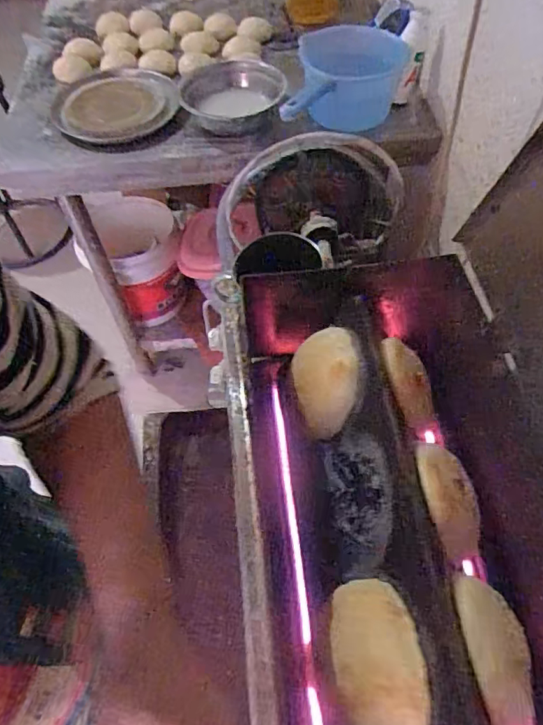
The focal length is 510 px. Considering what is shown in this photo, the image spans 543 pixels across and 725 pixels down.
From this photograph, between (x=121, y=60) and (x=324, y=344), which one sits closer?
(x=324, y=344)

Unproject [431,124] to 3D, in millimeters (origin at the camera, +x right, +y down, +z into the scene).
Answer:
(300, -446, 959)

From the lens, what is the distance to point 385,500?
523mm

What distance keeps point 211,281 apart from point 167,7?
60.6 centimetres

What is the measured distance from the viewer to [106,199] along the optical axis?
139.4 cm

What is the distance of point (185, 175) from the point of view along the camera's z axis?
0.916 metres

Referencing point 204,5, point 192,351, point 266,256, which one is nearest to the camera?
point 266,256

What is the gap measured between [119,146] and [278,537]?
27.62 inches

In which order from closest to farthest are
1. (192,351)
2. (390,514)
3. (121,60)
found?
(390,514) < (121,60) < (192,351)

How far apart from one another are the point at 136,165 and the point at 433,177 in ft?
1.771

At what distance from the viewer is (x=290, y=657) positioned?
578 millimetres

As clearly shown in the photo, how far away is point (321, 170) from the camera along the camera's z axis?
915mm

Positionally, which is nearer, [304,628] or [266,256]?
[304,628]

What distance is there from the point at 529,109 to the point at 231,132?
0.469m

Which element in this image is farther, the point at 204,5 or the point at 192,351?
the point at 192,351

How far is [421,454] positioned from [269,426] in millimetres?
247

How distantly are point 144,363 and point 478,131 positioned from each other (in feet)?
3.477

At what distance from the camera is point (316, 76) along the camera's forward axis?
85.9 cm

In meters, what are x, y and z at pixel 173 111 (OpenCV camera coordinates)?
(-0.179, -0.457, 0.933)

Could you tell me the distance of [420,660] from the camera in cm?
42.7

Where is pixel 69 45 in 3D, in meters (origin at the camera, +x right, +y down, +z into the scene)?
(-0.415, -0.649, 1.047)

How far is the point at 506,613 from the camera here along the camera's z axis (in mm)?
488

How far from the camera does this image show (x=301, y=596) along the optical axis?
625mm
